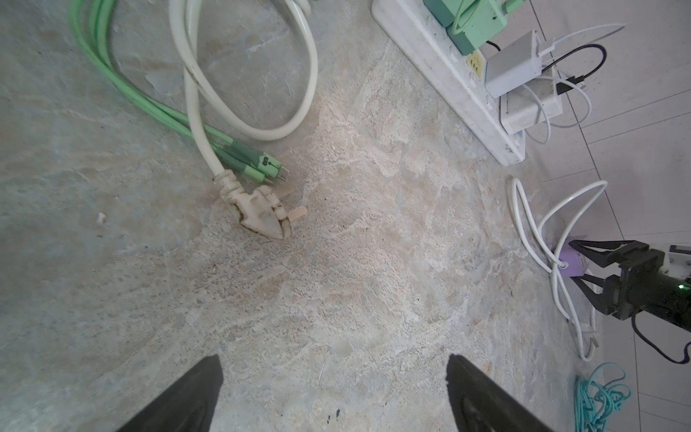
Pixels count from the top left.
### How far are the pincers' tips from the green charger? (in cm)
Around 33.7 centimeters to the green charger.

### how far is the white power strip near (409, 23) off the gripper line vertically in the hand cam
(in cm)
Moving 15.3 centimeters up aligns it.

### Distance from the jaw tips to the white power strip near (409, 23) along the approach axis? (in cm)
Still 24.4 centimeters.

### How far must the arm move sideways so the gripper is aligned with the white power strip near (409, 23)? (in cm)
It's 8.0 centimeters right.

